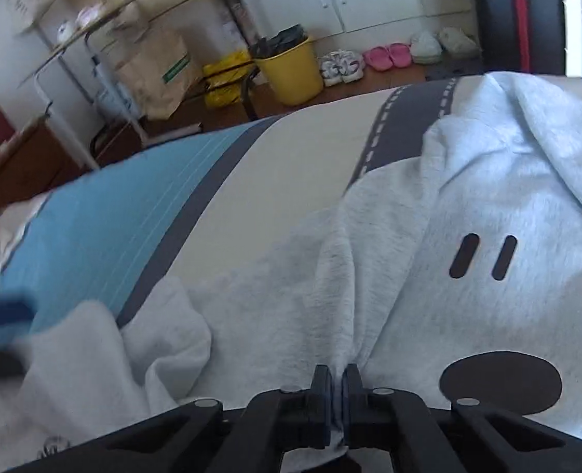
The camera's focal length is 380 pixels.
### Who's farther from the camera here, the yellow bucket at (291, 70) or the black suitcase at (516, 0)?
yellow bucket

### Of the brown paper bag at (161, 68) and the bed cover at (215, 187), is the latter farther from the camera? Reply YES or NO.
NO

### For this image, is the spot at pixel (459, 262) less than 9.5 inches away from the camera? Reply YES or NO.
YES

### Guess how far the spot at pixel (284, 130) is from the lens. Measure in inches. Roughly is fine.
14

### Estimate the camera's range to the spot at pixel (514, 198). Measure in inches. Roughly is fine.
7

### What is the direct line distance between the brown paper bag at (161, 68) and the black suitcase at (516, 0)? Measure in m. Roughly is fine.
1.31

